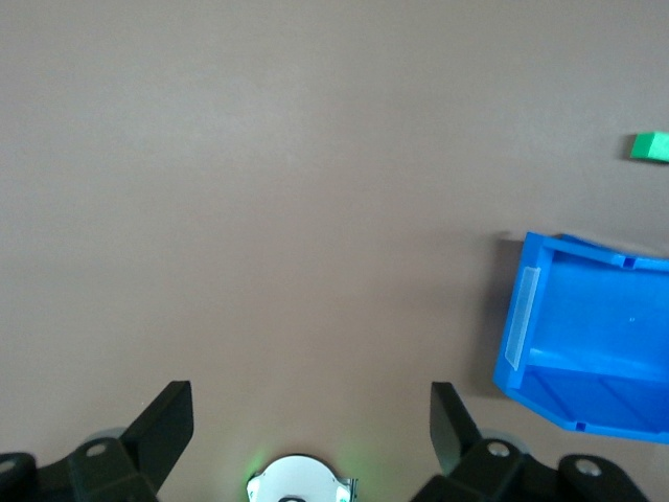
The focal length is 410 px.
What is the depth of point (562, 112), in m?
0.578
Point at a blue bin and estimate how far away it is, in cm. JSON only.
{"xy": [583, 358], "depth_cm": 65.2}
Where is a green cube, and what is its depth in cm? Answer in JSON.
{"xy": [651, 145], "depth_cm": 54.8}
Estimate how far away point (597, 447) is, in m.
0.681
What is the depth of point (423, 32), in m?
0.566
